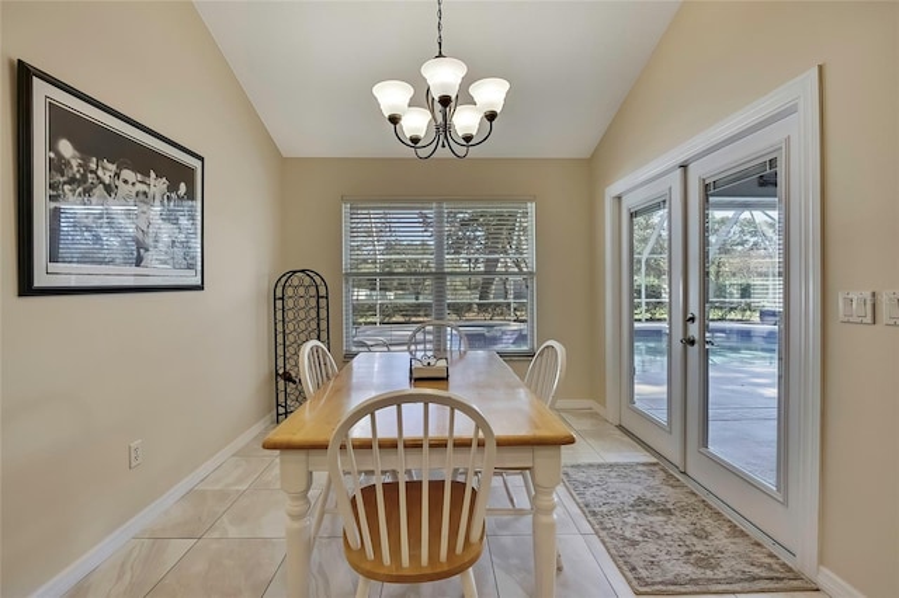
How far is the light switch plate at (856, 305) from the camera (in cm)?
152.1
